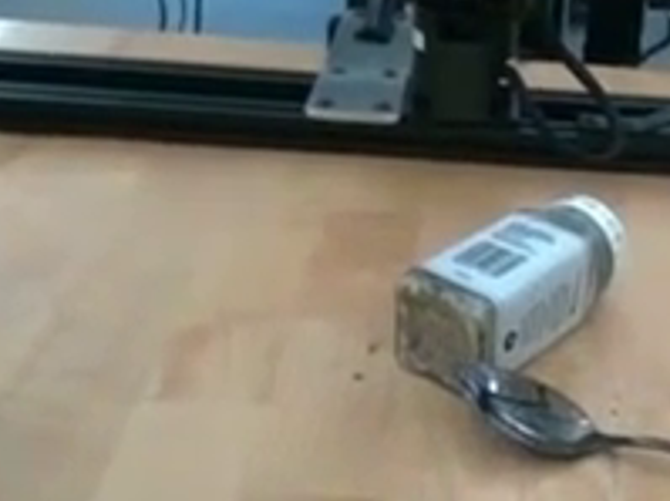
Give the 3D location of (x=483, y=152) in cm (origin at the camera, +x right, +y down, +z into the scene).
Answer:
(8.2, -5.4, 60.6)

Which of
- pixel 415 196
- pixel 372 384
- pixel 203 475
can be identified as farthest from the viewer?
pixel 415 196

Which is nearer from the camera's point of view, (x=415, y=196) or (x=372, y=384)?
(x=372, y=384)

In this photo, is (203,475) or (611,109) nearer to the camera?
(203,475)

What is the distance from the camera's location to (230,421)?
0.410 meters

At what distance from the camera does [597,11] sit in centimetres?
88.9

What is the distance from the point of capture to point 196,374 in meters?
0.437

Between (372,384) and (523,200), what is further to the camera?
(523,200)

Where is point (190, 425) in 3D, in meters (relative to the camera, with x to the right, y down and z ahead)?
(-0.049, 0.063, 0.409)

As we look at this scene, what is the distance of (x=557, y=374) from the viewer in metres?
0.429

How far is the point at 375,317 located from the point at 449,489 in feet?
0.376

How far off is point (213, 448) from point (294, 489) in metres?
0.036

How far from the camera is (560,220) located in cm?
45.2

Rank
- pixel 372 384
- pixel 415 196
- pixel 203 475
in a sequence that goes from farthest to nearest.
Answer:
pixel 415 196 → pixel 372 384 → pixel 203 475

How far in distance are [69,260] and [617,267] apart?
0.244 metres

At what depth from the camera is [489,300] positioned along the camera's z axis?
404 mm

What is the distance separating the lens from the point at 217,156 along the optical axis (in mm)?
613

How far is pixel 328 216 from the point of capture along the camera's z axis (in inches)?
21.68

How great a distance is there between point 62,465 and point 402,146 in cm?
28.5

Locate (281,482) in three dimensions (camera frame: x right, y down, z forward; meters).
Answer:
(-0.017, 0.079, 0.378)

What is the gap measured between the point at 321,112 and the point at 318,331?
187 millimetres

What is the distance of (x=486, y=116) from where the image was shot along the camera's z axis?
24.02 inches

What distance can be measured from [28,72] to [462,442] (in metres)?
0.386
